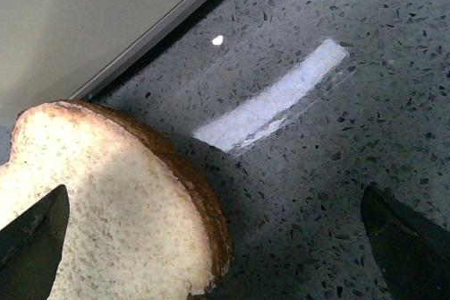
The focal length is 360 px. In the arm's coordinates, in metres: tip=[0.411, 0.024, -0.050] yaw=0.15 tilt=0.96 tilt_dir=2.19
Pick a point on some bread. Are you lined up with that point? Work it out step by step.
Bread: at (147, 248)
Where the gripper would land if lowered vertically: (206, 194)
Gap right in the picture ≈ -0.017 m
Gap up in the picture ≈ -0.016 m
Picture right, in the arm's axes = (cos(yaw), sin(yaw)) = (cos(0.15), sin(0.15)) = (0.989, 0.149)
Picture up, in the arm's axes = (-sin(yaw), cos(yaw)) = (-0.149, 0.989)
Move = gap right × picture right + gap up × picture up = -0.017 × (0.989, 0.149) + (-0.016) × (-0.149, 0.989) = (-0.014, -0.018) m
New position = tip + move = (0.411, 0.024) + (-0.014, -0.018) = (0.397, 0.006) m
Length of the move = √((-0.014)² + (-0.018)²) = 0.023 m
Lined up (within 0.02 m)? 0.023 ≥ 0.02, so no
